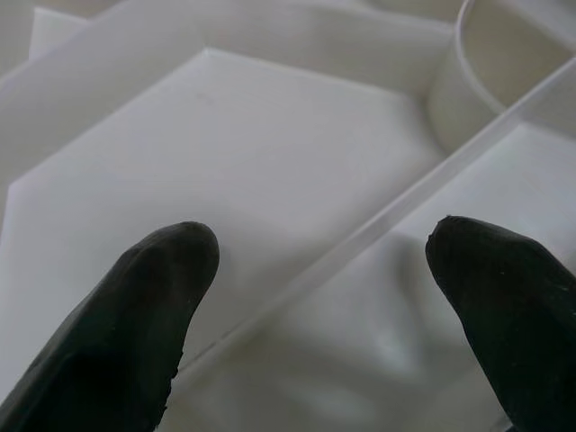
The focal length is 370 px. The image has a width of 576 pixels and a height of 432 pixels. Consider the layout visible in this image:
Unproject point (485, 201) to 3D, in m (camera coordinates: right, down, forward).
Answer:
(0.064, -0.005, 0.120)

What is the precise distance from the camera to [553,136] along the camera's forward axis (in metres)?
0.13

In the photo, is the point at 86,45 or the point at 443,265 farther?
the point at 86,45

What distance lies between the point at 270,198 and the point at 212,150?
3.4 centimetres

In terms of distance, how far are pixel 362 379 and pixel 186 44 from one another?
6.07 inches

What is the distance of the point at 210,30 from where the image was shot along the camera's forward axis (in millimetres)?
163

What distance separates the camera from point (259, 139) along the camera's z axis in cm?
14.8

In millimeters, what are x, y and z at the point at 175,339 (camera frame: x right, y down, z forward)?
(-24, 26, 76)

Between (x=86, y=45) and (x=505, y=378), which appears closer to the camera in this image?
(x=505, y=378)

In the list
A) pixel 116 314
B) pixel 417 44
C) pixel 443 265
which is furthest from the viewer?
pixel 417 44

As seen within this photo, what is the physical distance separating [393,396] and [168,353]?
0.216ft

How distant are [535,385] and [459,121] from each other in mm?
96

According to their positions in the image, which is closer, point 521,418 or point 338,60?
point 521,418

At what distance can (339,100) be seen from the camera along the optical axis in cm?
15.4

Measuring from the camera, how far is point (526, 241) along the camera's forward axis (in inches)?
2.85

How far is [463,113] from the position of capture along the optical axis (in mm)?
130

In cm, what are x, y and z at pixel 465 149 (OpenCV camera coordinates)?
(5.6, -2.1, 11.6)

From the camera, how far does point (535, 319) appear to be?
6.2 centimetres

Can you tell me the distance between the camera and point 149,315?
68 mm

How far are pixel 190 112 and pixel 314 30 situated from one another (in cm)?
6.2

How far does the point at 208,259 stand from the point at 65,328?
4.0cm

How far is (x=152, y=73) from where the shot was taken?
0.536 ft

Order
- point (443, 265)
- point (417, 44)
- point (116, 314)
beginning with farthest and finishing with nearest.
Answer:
1. point (417, 44)
2. point (443, 265)
3. point (116, 314)
